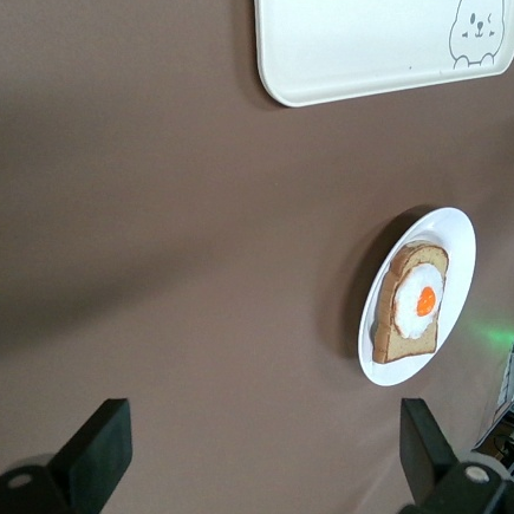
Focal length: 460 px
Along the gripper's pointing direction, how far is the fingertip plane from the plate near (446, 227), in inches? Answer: About 14.7 in, forward only.
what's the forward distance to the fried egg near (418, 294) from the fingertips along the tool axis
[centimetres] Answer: That'd be 34.7 cm.
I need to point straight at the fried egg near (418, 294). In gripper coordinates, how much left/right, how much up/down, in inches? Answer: It's 5.8 in to the right and 1.4 in down.
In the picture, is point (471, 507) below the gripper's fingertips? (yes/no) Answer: Yes.
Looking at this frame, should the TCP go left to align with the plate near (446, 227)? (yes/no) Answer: no
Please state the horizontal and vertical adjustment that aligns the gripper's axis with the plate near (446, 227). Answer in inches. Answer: The sideways and vertical offset from the gripper's axis to the plate near (446, 227) is 7.3 in to the right and 1.5 in up.
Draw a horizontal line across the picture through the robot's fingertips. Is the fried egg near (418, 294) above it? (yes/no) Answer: Yes.
